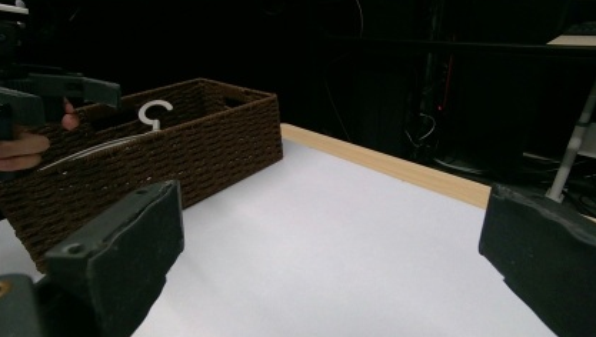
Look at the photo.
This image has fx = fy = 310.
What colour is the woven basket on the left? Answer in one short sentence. The woven basket is dark brown.
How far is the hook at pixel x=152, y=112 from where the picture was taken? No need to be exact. 64 cm
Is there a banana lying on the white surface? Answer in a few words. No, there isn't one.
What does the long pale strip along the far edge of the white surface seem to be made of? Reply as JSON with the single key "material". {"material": "wood"}
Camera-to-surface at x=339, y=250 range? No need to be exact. 37 cm
